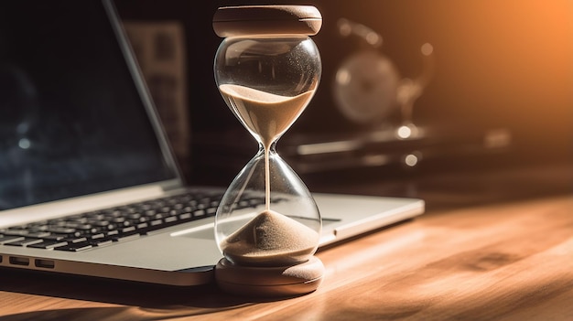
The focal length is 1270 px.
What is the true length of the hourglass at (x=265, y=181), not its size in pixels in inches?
~6.3 inches
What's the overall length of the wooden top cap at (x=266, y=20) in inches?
~2.3 inches
